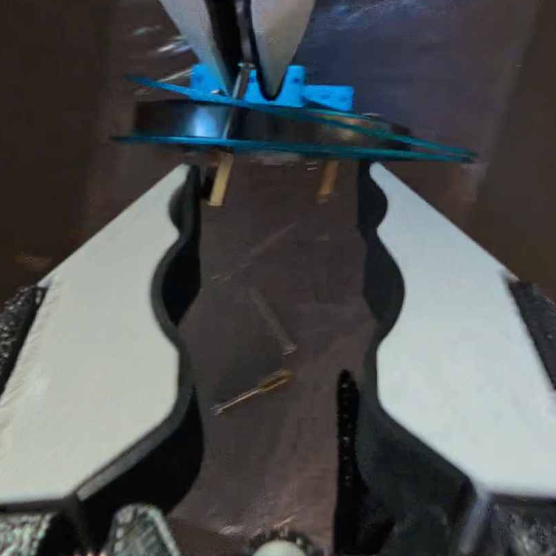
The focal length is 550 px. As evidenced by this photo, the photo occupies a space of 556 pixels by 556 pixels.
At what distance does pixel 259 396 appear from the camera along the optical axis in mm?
284

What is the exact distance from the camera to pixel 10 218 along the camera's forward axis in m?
0.27

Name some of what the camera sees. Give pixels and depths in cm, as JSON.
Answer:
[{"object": "bright blue plastic bracket", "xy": [311, 89], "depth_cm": 17.0}]

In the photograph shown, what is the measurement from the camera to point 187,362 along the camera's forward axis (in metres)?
0.08

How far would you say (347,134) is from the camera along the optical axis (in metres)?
0.14

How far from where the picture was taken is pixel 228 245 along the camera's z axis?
263 mm
